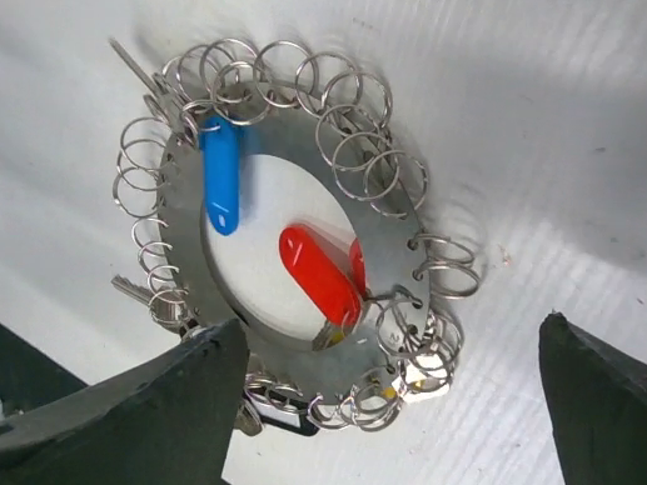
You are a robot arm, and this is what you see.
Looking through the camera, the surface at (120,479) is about 8.4 cm away.
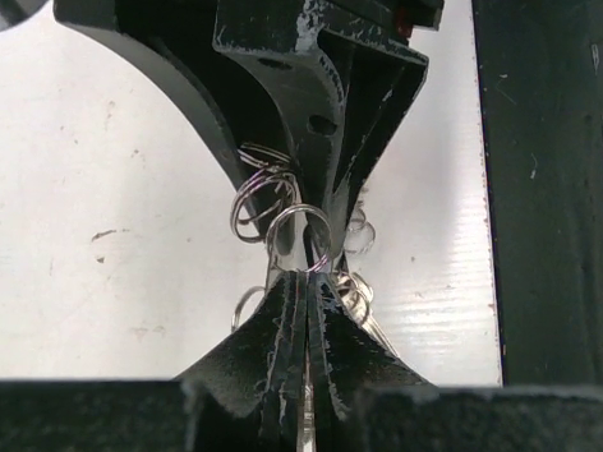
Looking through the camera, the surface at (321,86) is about 12.6 cm away.
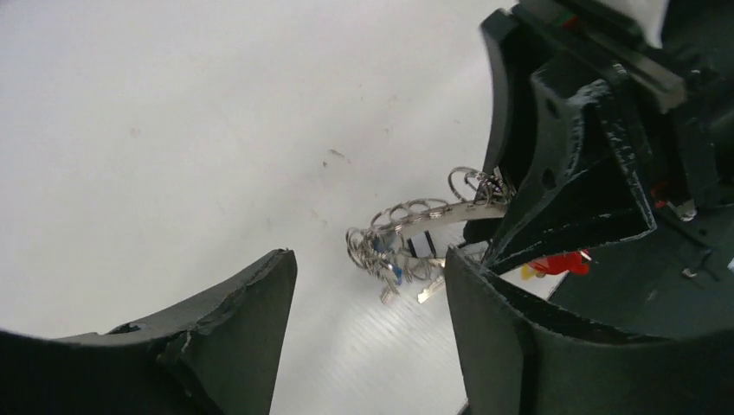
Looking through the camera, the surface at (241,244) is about 34.4 cm away.
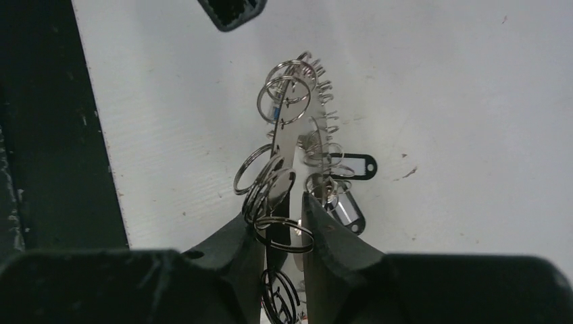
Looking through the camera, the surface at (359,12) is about 27.7 cm away.
